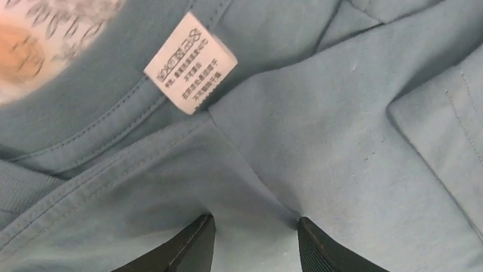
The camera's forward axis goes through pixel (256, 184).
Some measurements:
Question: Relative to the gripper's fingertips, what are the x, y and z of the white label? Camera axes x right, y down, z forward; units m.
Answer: (-0.020, -0.059, -0.042)

